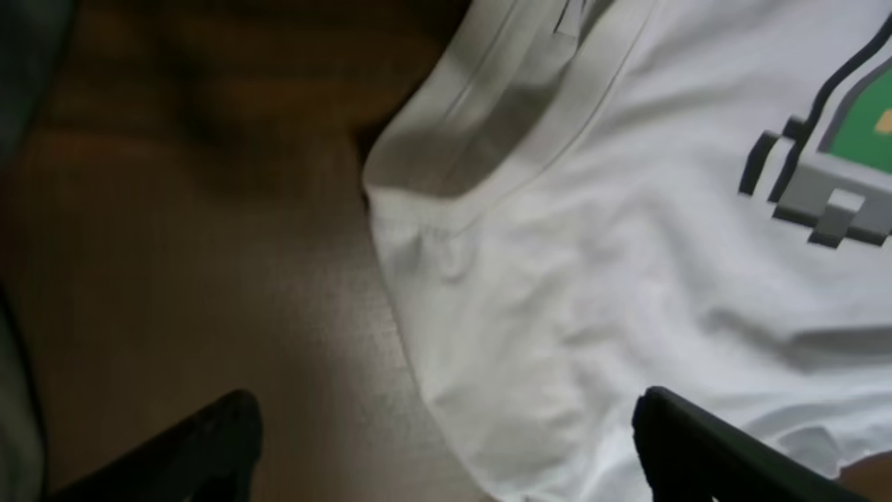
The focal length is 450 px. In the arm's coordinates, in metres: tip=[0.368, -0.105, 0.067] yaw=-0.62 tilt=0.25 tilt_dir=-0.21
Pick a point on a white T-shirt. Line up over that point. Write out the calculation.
White T-shirt: at (600, 278)
Going straight down, the gripper lands at: (399, 271)
Offset right in the picture ≈ 0.082 m
Offset up in the picture ≈ -0.010 m
Picture right, in the arm's axes = (cos(yaw), sin(yaw)) = (cos(-0.62), sin(-0.62)) = (0.814, -0.581)
Picture up, in the arm's axes = (-sin(yaw), cos(yaw)) = (0.581, 0.814)
Move = offset right × picture right + offset up × picture up = 0.082 × (0.814, -0.581) + (-0.010) × (0.581, 0.814) = (0.061, -0.056) m
Target = tip + move = (0.368, -0.105) + (0.061, -0.056) = (0.429, -0.161) m
Length of the move = √(0.061² + (-0.056)²) = 0.083 m
Lined up already (within 0.02 m)? 0.083 ≥ 0.02, so no
